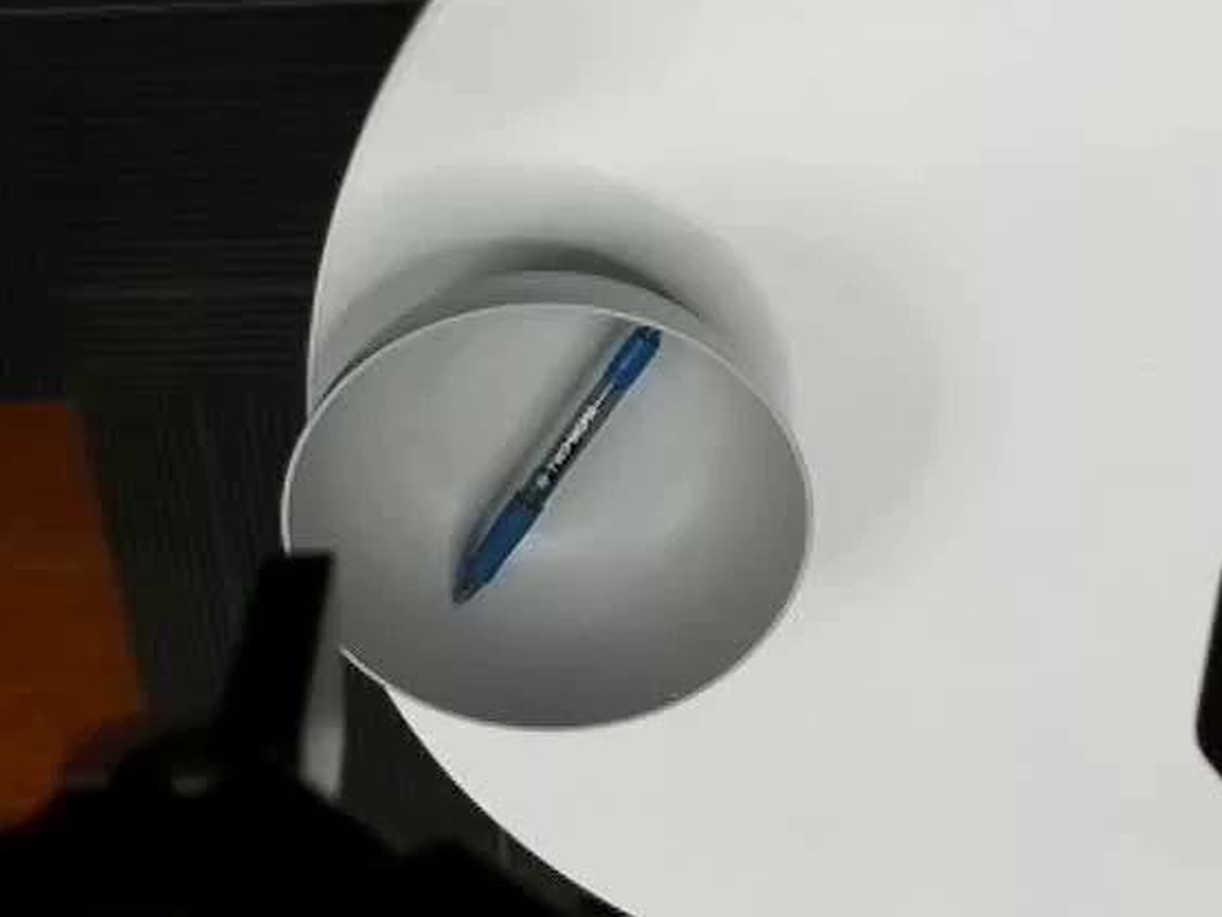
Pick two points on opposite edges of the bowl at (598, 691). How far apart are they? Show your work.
True size ≈ 15.4 cm
Opposite edges: (451, 315), (652, 711)
Size in pixels = √((652 − 451)² + (711 − 315)²) = 444 px
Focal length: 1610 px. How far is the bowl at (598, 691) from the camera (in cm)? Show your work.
Distance from the camera = focal length × true size / size in pixels = 1610 × 15.4 / 444 = 55.8 cm
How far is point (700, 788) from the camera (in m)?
0.674
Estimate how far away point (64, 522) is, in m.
1.506
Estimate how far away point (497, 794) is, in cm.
68.4
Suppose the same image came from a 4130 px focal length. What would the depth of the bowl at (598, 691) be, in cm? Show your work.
Distance from the camera = focal length × true size / size in pixels = 4130 × 15.4 / 444 = 143.2 cm
